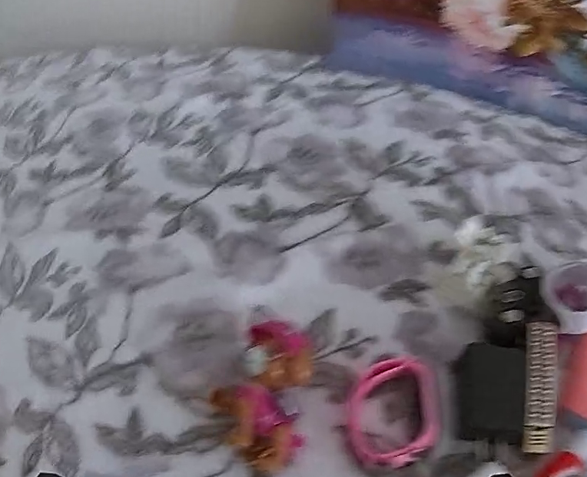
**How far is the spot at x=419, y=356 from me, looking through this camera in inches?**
11.0

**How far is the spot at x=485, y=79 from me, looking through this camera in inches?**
18.2

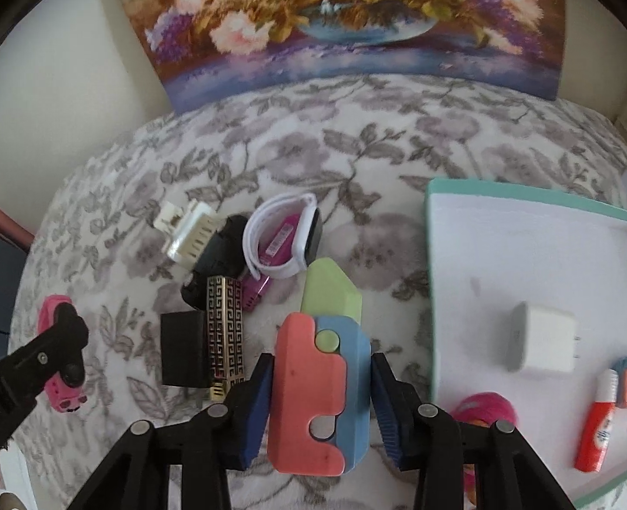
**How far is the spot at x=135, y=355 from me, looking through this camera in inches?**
7.4

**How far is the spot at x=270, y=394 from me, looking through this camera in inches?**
3.8

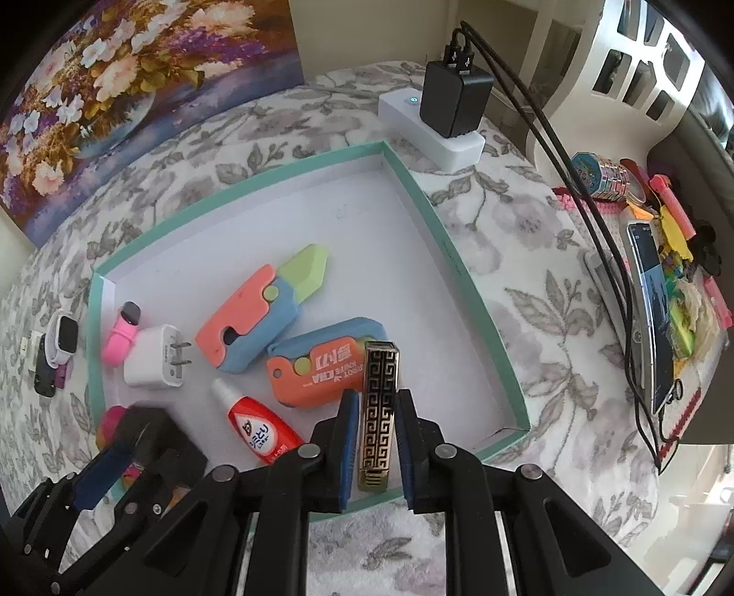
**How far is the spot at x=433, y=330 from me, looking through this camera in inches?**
7.0

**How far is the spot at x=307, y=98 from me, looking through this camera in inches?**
10.4

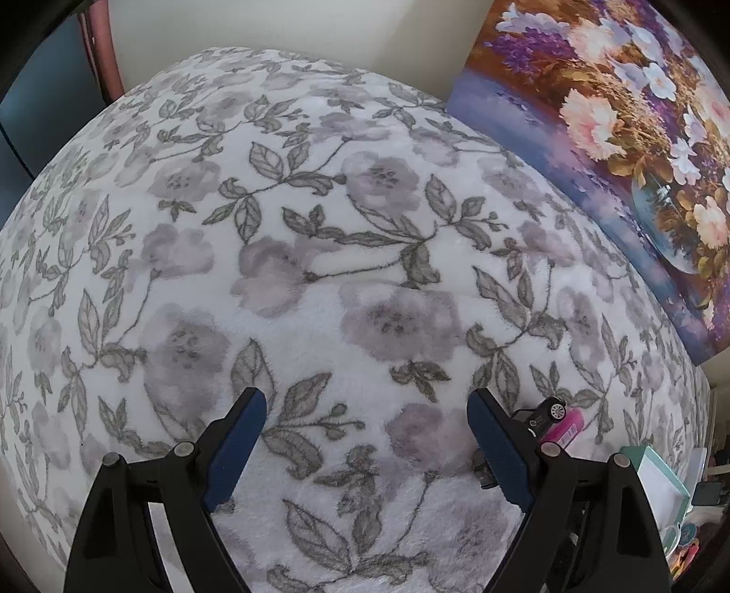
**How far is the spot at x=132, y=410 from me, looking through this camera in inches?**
4.8

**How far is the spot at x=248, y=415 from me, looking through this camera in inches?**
3.6

